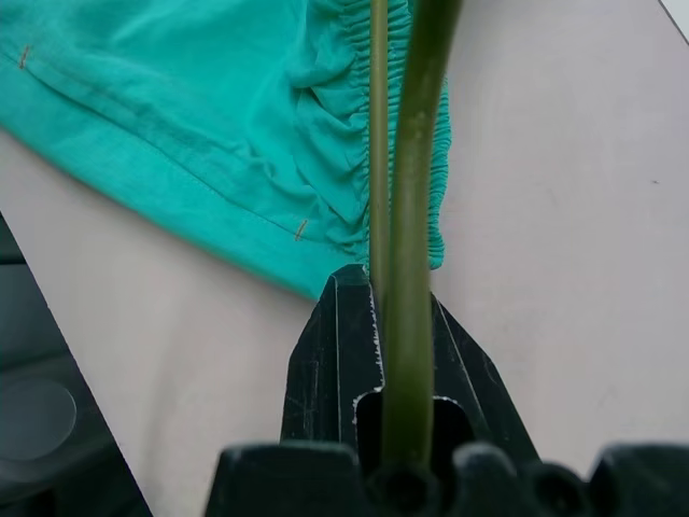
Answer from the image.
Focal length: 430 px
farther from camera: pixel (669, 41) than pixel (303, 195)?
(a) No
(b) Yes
b
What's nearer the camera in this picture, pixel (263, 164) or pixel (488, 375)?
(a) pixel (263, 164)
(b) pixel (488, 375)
b
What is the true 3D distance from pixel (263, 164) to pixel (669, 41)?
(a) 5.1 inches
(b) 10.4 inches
b
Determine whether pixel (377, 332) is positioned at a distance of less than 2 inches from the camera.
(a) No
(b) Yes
a
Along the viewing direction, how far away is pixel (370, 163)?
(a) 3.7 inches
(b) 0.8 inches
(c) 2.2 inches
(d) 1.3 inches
a
